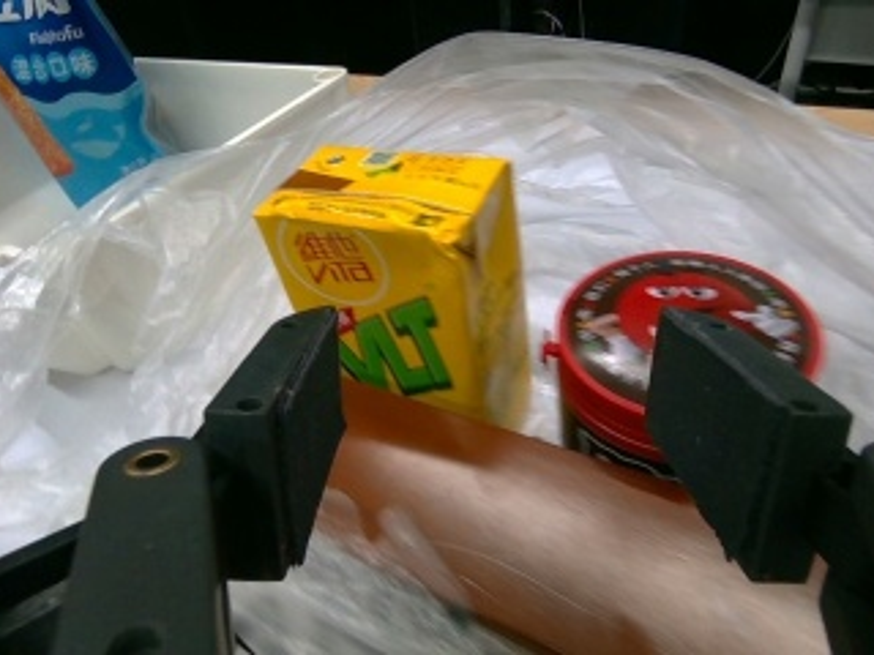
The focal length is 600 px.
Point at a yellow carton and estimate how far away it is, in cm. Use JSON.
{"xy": [405, 274], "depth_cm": 15.5}
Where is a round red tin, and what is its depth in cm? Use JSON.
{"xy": [613, 361], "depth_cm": 14.6}
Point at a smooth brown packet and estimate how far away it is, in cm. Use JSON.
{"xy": [550, 533], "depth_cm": 13.6}
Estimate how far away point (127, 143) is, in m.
0.380
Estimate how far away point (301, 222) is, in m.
0.159
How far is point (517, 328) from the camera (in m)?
0.195
